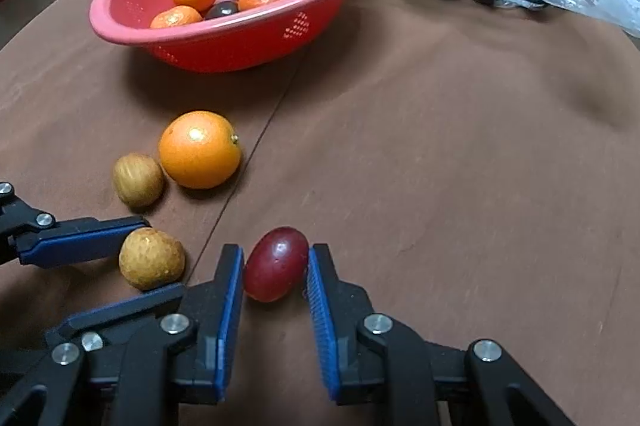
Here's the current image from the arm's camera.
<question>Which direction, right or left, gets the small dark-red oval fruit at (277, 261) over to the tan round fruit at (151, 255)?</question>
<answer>Left.</answer>
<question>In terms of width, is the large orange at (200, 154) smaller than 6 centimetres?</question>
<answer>Yes.</answer>
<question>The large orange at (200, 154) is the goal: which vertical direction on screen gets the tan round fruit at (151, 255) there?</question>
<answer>Up.</answer>
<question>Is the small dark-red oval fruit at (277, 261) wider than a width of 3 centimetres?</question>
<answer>No.</answer>
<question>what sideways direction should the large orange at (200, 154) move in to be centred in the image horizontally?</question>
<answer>Right.</answer>
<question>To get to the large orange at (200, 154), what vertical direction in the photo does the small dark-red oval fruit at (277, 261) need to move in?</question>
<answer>Up.</answer>
